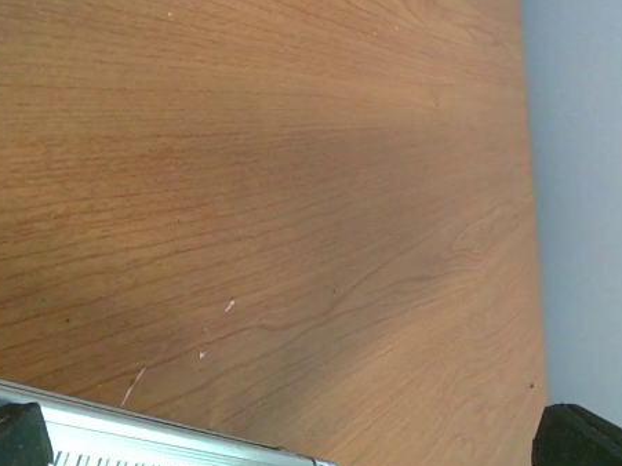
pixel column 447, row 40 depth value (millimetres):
396
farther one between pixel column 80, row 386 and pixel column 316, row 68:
pixel column 316, row 68
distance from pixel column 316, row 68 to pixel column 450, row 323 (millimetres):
224
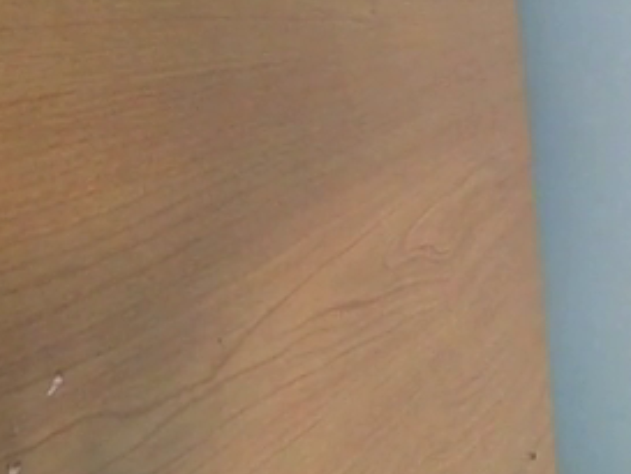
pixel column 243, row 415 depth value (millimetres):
284
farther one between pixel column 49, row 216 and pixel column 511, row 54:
pixel column 511, row 54
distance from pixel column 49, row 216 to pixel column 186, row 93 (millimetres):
68
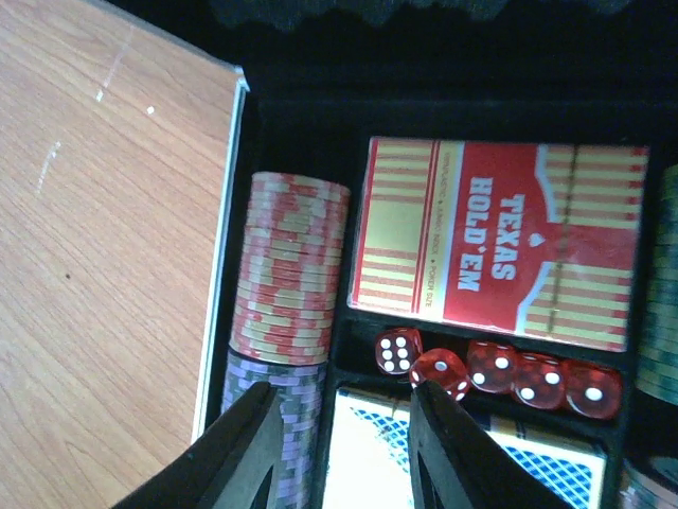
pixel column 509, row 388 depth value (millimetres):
144
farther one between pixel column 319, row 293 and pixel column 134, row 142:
pixel column 134, row 142
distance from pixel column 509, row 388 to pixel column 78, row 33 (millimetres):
300
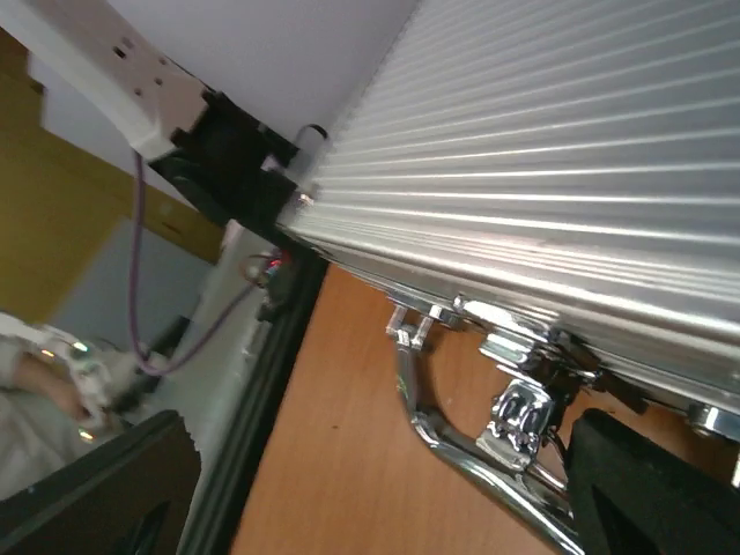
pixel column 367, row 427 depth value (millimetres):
205
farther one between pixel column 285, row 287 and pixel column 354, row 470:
pixel column 285, row 287
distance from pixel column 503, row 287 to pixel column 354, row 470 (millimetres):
141
